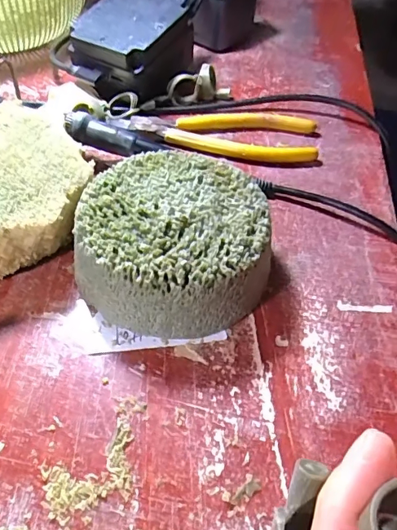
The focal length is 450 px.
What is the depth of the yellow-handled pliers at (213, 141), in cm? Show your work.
Opposite edges: (111, 122), (318, 160)
Physical size across the line of sight ≈ 15.8 cm
Size in the image = √((318 - 111)² + (160 - 122)²) = 210 px
Distance = focal length × physical size / size in the image = 450 × 15.8 / 210 = 33.9 cm
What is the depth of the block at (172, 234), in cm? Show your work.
Opposite edges: (73, 242), (271, 242)
Physical size across the line of sight ≈ 11.0 cm
Size in the image = 271 - 73 = 198 px
Distance = focal length × physical size / size in the image = 450 × 11.0 / 198 = 25.0 cm
